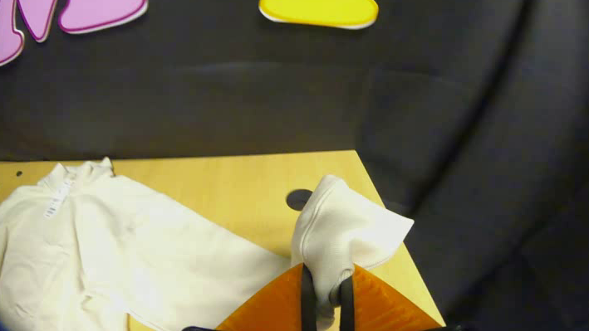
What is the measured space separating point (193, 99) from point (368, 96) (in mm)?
307

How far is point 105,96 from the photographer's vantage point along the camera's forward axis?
0.360m

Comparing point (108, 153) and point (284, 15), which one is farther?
point (108, 153)

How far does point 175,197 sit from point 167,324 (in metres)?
0.263

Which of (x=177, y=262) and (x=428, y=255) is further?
(x=428, y=255)

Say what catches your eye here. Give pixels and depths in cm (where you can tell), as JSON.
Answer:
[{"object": "table", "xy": [223, 175], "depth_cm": 50.1}, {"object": "sleeve cuff", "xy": [343, 233]}]

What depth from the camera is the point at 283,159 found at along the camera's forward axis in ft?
1.795

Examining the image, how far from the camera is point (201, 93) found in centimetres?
39.9

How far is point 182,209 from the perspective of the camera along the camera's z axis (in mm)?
411

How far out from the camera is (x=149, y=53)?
317 millimetres

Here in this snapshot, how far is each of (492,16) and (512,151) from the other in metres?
0.302

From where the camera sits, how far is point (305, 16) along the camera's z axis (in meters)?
0.313

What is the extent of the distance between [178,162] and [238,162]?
13.1 centimetres

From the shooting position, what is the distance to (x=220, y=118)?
1.488ft

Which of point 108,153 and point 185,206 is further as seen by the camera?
point 108,153

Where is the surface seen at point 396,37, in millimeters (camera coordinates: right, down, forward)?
(159, -231, 358)

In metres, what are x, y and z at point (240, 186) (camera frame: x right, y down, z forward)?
(-0.099, 0.044, 0.481)

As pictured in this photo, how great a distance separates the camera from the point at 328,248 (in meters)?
0.149
